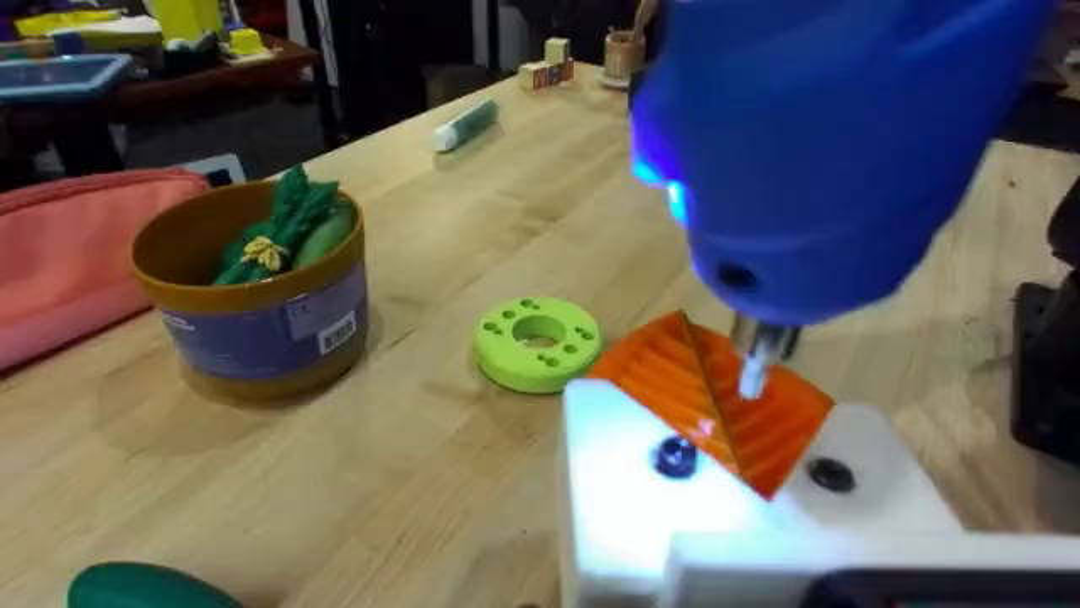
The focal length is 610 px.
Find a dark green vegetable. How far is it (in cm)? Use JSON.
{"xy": [122, 583], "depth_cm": 26.9}
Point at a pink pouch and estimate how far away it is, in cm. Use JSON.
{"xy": [73, 220], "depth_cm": 44.6}
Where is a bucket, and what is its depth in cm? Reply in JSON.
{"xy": [267, 335], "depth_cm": 35.8}
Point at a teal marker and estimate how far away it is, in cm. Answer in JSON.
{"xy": [475, 120], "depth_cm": 77.5}
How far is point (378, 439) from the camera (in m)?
0.376
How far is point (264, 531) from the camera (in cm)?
32.5
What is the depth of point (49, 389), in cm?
41.0
